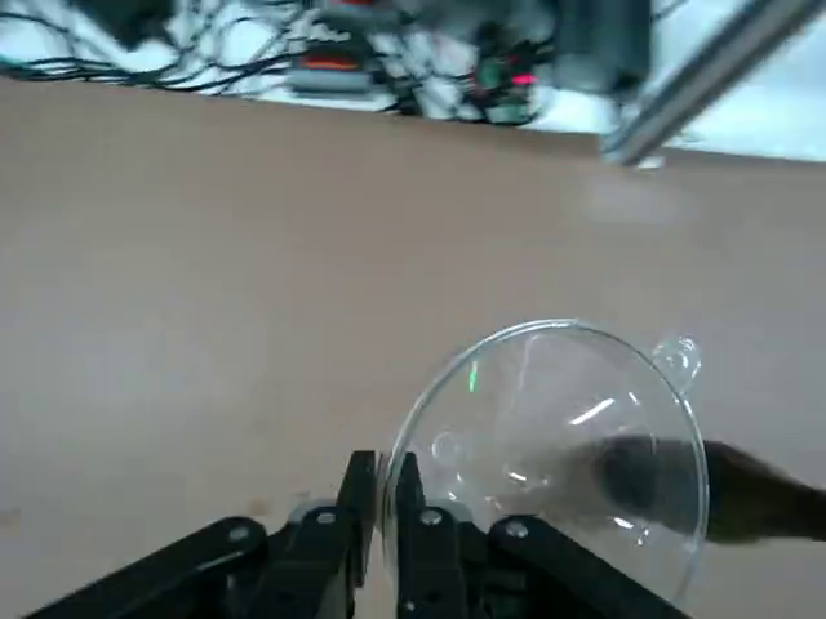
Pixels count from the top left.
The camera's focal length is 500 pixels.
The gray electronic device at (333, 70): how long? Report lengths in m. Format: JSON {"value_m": 0.093}
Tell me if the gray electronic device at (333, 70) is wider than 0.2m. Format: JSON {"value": false}
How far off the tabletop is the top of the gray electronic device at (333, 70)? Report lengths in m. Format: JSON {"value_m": 0.018}
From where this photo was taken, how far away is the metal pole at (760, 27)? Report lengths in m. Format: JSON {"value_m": 0.375}
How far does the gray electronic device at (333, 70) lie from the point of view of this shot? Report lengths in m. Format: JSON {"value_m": 0.586}
